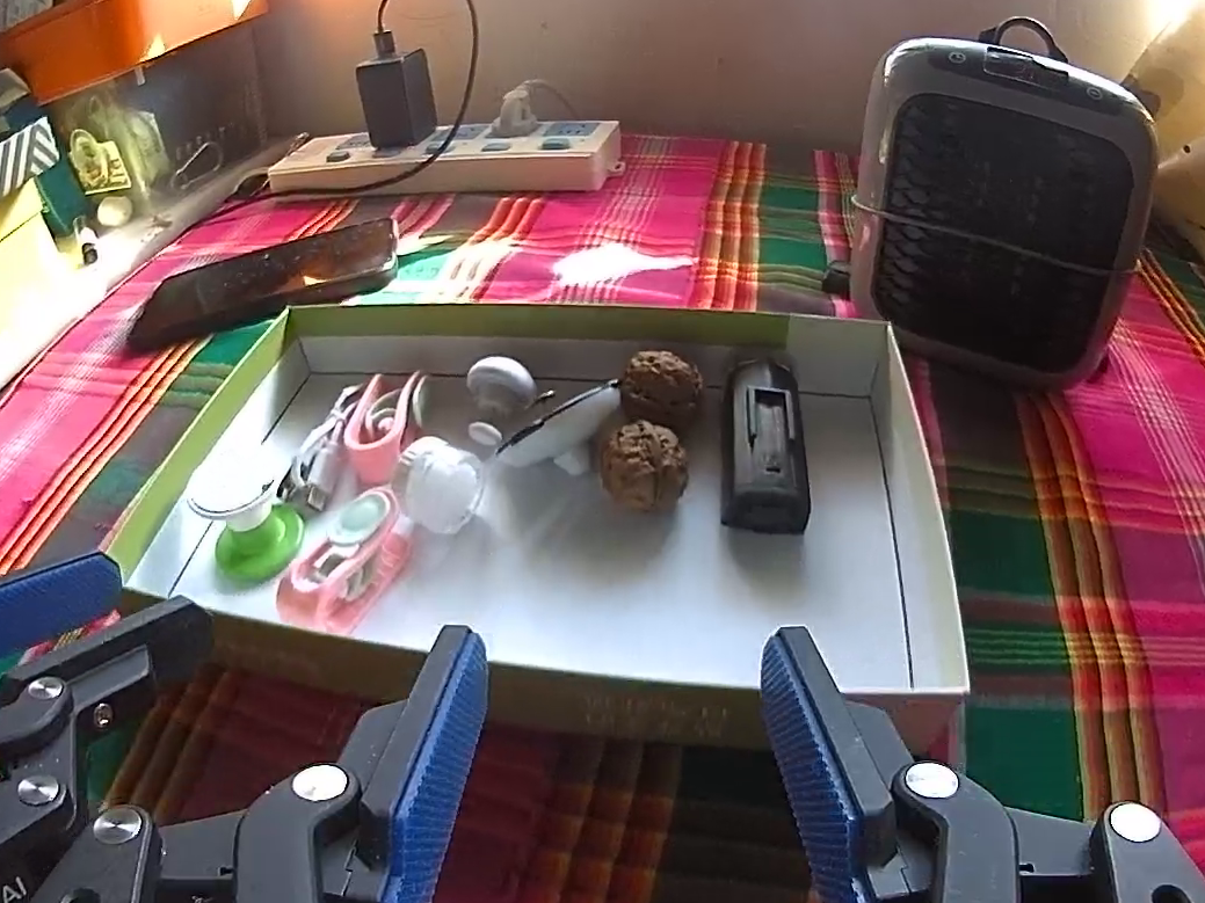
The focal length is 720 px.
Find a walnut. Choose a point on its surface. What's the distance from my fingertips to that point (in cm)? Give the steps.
Where the fingertips would meet: at (623, 660), depth: about 12.9 cm
Walnut: at (645, 458), depth: about 21.6 cm
Forward = object depth - fingertip depth = 21.6 - 12.9 = 8.7 cm
Right of the fingertips: about 0.7 cm
Down from the fingertips: about -3.8 cm
Distance = sqrt(forward^2 + right^2 + down^2) = sqrt(8.7^2 + 0.7^2 + (-3.8)^2) = 9.5 cm
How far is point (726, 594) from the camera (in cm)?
20.5
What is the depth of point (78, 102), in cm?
44.4
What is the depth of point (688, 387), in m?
0.24
